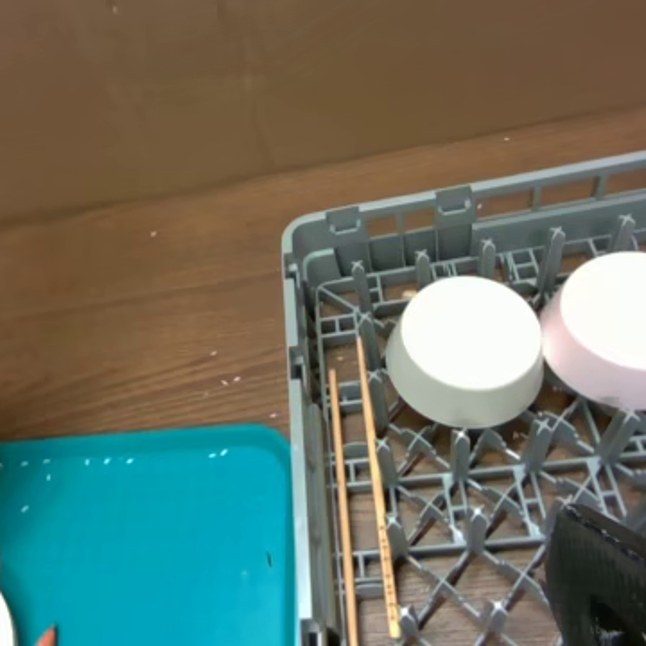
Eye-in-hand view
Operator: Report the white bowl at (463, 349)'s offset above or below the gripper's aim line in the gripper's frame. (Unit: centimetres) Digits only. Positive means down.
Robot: 11.8
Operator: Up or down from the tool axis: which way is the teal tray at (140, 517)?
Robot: down
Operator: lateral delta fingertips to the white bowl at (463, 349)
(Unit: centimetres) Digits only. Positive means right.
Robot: 13.5
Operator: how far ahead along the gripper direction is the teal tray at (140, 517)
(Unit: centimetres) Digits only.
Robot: 31.5
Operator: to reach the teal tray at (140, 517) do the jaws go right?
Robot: Nope
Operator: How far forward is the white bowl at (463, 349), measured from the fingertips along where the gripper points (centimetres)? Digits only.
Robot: 29.6
